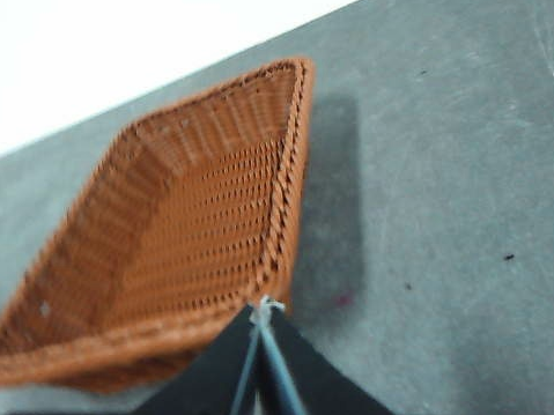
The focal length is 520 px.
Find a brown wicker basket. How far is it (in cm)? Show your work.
Location: (178, 234)
Edge pixels: (88, 388), (306, 59)
Apparent size = sqrt((306 - 88)^2 + (388 - 59)^2) = 395 px
Actual size ≈ 27.9 cm
Depth = focal length * actual size / apparent size = 520 * 27.9 / 395 = 36.7 cm
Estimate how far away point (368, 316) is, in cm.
27.9
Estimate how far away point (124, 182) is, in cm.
42.8
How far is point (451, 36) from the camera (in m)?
0.48
